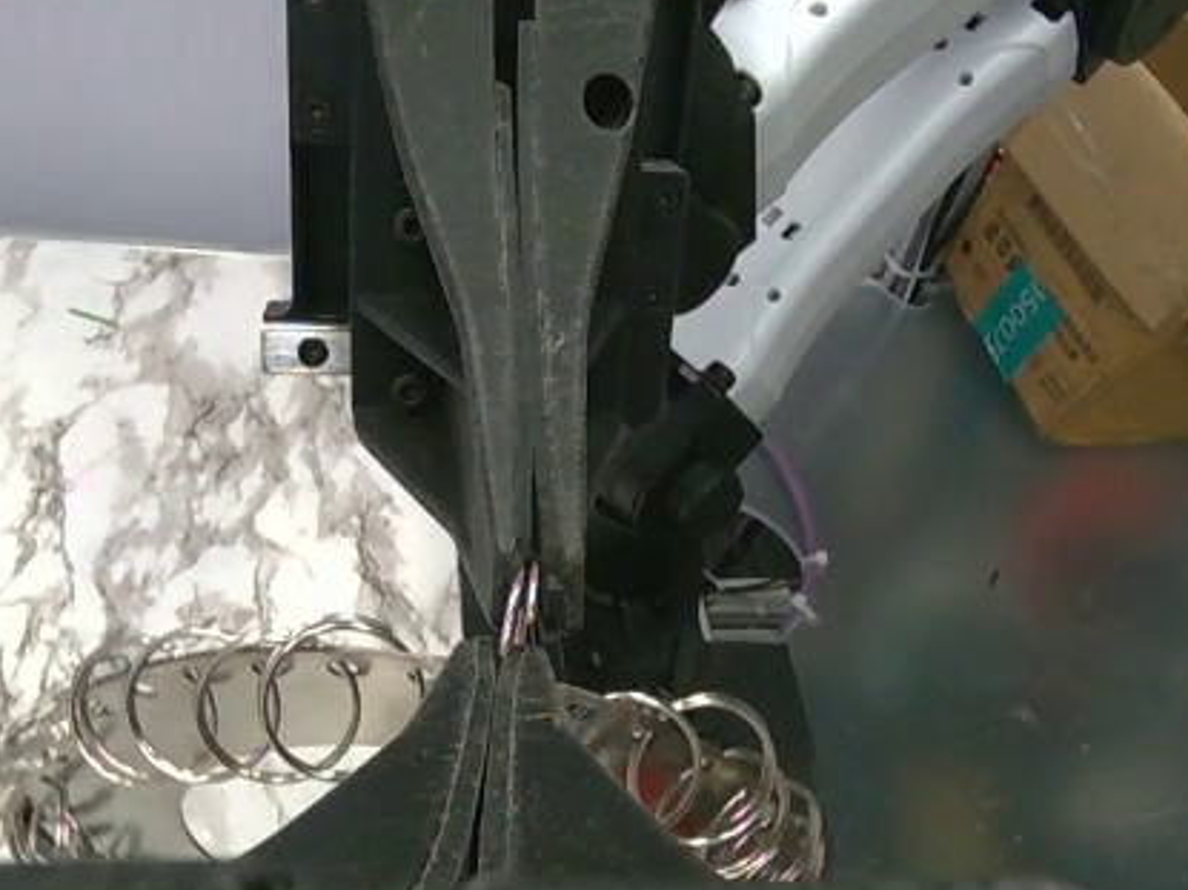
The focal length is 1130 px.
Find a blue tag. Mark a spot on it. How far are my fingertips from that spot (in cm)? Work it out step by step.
Where the fingertips would meet: pixel (500, 670), depth ≈ 14.9 cm
Blue tag: pixel (1020, 316), depth ≈ 72.0 cm
Ahead = object depth − fingertip depth = 72.0 − 14.9 = 57.1 cm
Right of the fingertips ≈ 31.1 cm
Down from the fingertips ≈ -15.6 cm
Distance = √(ahead² + right² + down²) = √(57.1² + 31.1² + (-15.6)²) = 66.9 cm
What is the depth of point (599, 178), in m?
0.168
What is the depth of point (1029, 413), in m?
0.729
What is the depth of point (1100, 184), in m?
0.646
